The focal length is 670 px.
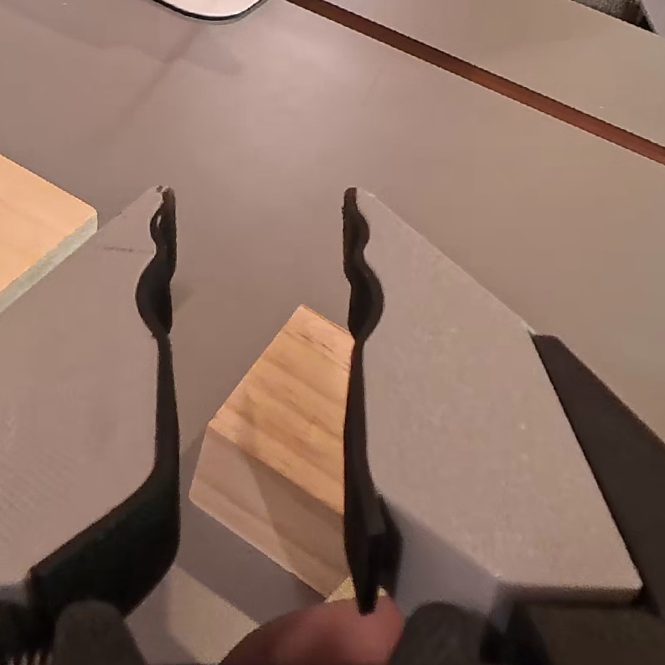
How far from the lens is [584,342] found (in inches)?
11.77

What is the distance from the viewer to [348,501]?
8.2 cm

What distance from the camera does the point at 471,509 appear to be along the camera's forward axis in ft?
0.24

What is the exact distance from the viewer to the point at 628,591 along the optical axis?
2.72 inches

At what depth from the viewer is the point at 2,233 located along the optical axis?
18.9 centimetres

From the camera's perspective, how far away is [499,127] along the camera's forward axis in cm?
38.2

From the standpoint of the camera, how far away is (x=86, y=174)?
0.28m
